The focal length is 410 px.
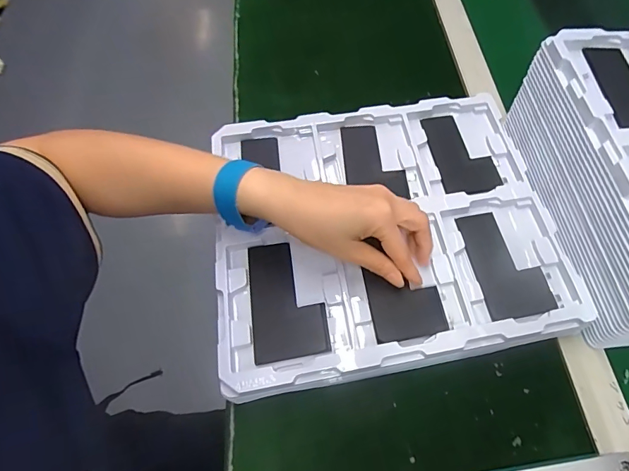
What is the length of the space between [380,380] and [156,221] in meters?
0.360

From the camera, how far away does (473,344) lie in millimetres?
326

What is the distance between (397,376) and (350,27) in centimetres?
44.8

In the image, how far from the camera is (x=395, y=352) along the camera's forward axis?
1.065 ft

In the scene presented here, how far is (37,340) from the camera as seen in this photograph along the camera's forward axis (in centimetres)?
24.7

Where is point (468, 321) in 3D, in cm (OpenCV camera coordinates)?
(13.3, 7.4, 33.6)

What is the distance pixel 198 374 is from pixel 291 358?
31.6cm

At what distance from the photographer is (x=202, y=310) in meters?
0.611

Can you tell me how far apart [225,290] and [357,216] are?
138 millimetres

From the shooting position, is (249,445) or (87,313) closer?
(249,445)

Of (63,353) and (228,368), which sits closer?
(63,353)

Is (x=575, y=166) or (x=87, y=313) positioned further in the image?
(x=87, y=313)

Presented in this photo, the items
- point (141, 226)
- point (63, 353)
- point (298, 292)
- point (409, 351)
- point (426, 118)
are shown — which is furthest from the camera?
point (141, 226)

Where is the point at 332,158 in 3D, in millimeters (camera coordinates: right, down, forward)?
(22, -82, 440)

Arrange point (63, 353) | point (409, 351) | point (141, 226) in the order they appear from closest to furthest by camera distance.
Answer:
point (63, 353) → point (409, 351) → point (141, 226)

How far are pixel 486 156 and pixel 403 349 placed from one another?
23.2 cm

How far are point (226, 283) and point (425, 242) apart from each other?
0.178m

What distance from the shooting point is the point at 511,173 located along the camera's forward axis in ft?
1.333

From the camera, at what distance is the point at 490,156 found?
42.1cm

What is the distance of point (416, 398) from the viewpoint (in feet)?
1.125

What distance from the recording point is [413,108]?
453 mm

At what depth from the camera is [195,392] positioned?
1.956 feet

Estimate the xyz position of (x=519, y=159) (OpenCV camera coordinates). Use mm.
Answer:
(219, -81, 411)
